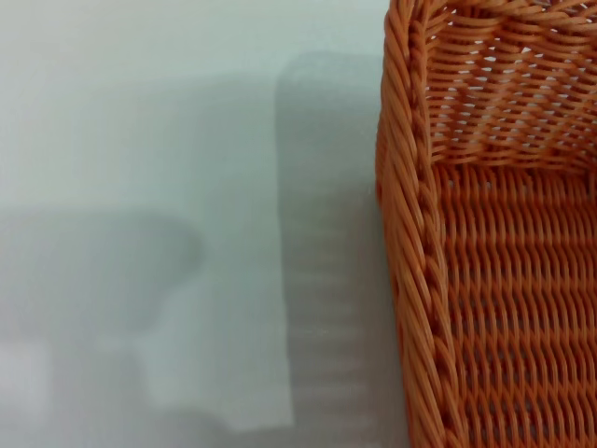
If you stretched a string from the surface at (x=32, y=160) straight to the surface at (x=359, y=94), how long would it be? Roughly 18.1 cm in a straight line.
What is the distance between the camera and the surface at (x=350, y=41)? I'd estimate 35.0 cm.
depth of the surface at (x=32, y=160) Its depth is about 26.2 cm.
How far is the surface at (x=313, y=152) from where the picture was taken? I'd say 31.1 cm.
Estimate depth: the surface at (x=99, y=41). About 29.6 cm.
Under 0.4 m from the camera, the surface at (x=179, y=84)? Yes.
